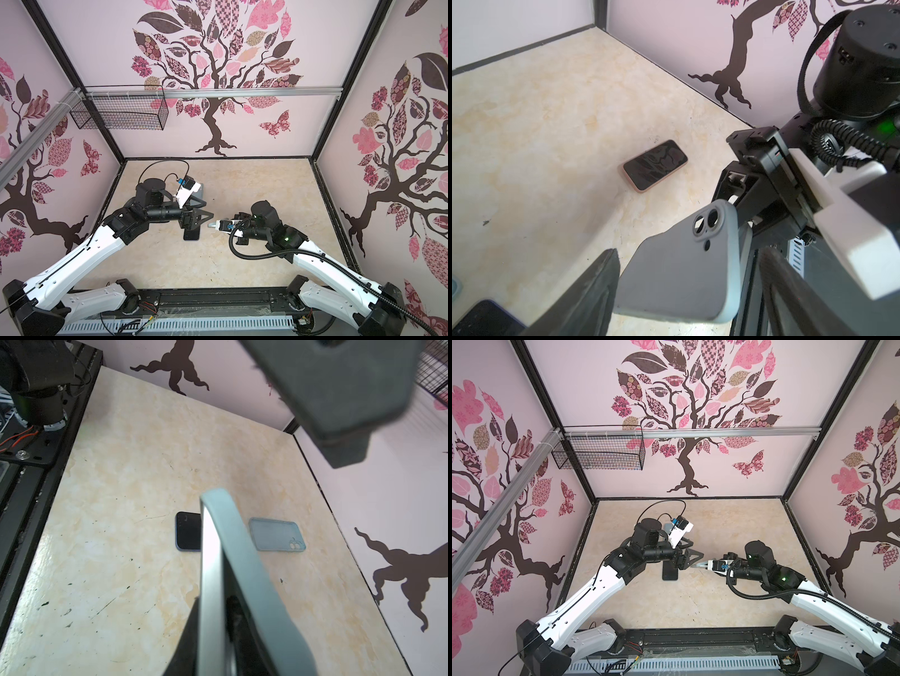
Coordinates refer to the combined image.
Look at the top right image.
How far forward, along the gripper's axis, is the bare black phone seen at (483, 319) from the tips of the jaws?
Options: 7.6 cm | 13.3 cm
7.6 cm
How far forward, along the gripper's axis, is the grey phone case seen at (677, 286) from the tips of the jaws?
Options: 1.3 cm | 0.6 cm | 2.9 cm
2.9 cm
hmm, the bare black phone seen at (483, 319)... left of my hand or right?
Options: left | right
left
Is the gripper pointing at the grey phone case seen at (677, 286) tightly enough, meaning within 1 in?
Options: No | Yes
No
